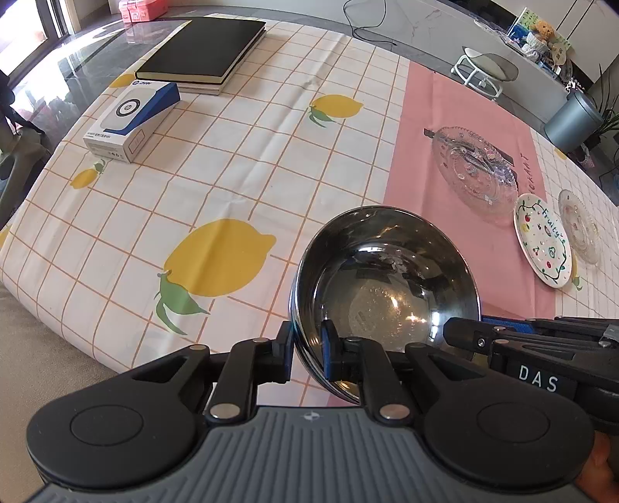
| more distant: the black book at [204, 50] or the white-and-blue box at [131, 116] | The black book. |
| the steel bowl at [383, 286]/the spot at [454, 181] closer to camera | The steel bowl at [383, 286]. |
| the spot at [138, 218] z-depth | 10.0 inches. |
| the spot at [372, 313] camera distance | 7.5 inches. |
| depth margin the spot at [543, 187] over the spot at [135, 254] | 5.3 inches. |
